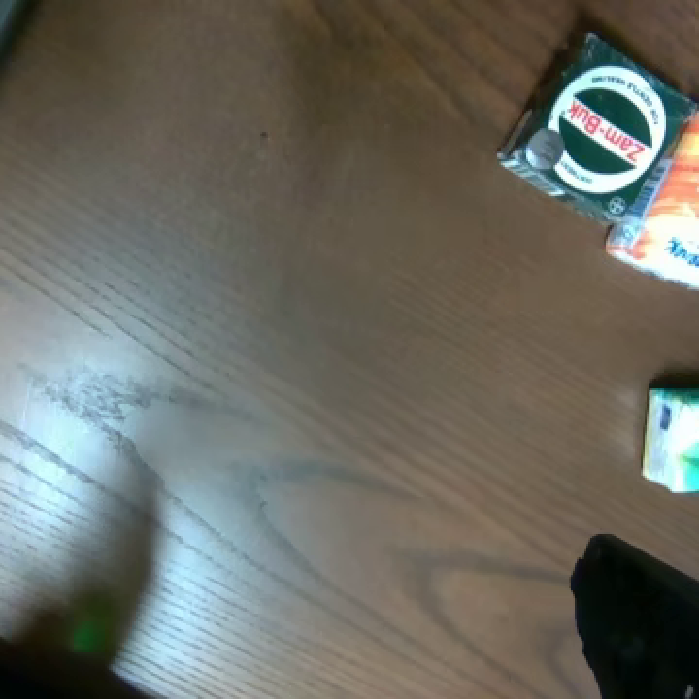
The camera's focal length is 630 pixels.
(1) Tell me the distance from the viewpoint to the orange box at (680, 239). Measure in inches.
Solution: 11.6
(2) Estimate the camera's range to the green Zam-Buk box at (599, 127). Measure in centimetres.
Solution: 28.8
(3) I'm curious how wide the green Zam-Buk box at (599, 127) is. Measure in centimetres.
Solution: 7.0
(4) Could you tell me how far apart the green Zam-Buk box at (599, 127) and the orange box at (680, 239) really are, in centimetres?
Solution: 6.7
